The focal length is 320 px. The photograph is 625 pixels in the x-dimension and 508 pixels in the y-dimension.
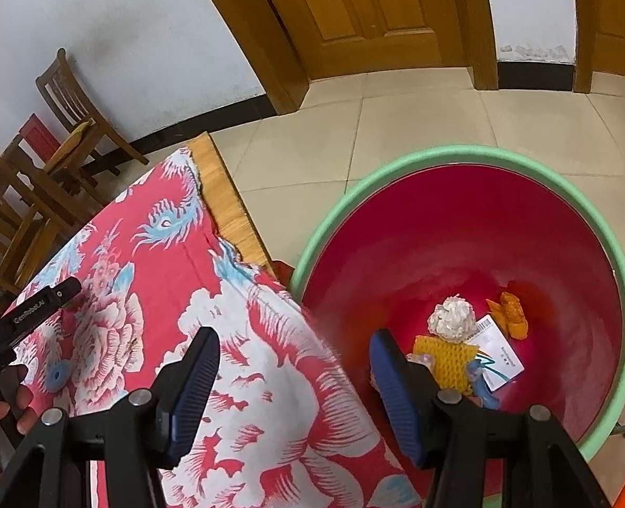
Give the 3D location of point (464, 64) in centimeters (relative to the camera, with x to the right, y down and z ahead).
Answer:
(68.7, -83.2, 113.1)

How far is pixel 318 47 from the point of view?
128.6cm

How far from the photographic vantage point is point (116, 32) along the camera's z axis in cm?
104.5

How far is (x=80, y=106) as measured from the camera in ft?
4.399

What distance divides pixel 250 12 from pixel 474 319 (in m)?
1.321

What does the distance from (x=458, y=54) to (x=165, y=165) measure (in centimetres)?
135.0

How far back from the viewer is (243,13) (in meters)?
0.985

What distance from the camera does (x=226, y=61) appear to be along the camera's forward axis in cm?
119.4

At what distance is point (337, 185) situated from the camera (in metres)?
1.025

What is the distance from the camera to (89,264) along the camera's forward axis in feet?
0.998

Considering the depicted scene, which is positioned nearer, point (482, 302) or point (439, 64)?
point (482, 302)

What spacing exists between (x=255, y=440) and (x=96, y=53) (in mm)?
1851

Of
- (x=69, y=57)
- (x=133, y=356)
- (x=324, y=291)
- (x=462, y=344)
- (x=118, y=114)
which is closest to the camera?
(x=133, y=356)

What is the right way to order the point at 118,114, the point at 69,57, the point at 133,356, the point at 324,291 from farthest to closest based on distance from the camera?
the point at 118,114
the point at 69,57
the point at 324,291
the point at 133,356

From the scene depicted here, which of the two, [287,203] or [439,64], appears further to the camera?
[439,64]

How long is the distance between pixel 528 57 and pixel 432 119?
1.650 feet

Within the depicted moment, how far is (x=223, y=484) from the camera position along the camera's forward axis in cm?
13.5

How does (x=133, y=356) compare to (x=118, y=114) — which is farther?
(x=118, y=114)

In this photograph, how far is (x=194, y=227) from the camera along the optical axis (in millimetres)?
256

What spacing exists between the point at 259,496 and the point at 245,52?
4.591 ft

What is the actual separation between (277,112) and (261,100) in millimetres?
92

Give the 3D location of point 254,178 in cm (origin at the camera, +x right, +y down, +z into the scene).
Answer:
(-22.3, -29.1, 120.9)

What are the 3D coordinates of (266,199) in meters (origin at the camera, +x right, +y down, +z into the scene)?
(-0.160, -0.191, 1.117)
